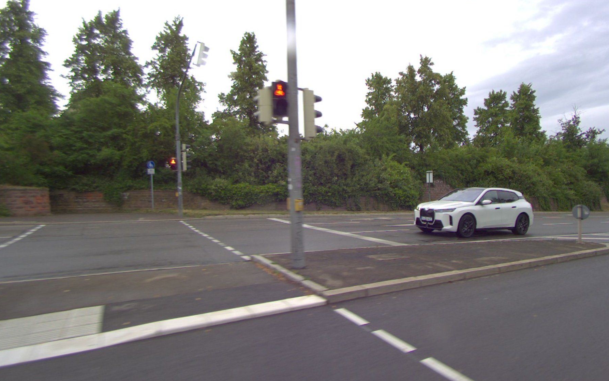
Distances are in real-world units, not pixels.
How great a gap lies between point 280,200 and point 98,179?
10.9 metres

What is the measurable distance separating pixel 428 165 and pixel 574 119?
85.9 ft

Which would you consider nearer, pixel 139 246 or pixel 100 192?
pixel 139 246

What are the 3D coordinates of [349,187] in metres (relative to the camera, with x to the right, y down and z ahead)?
(2.99, -0.20, 22.18)

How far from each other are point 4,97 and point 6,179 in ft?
64.1

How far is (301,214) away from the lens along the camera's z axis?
19.3 ft

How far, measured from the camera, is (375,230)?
11567 mm

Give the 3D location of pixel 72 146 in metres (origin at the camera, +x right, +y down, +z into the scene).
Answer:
(-13.94, -2.52, 20.64)

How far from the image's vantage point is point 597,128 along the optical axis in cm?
3738

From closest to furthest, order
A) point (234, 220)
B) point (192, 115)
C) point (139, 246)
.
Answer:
point (139, 246) → point (234, 220) → point (192, 115)

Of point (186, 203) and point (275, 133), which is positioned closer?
point (186, 203)

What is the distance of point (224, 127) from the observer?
71.4 ft

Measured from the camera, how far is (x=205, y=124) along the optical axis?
23.6 m

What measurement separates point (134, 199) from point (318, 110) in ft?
59.2

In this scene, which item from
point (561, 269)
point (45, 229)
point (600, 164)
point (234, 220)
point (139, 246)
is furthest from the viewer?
point (600, 164)

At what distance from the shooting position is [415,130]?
2892 centimetres

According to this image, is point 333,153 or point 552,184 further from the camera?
point 552,184

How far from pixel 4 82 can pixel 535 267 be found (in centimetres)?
3795

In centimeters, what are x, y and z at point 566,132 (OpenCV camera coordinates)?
(3199, -673, 3993)

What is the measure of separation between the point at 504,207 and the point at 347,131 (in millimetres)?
12955

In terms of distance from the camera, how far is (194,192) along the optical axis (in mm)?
20828

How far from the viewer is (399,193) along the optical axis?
75.9ft

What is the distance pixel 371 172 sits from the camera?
914 inches
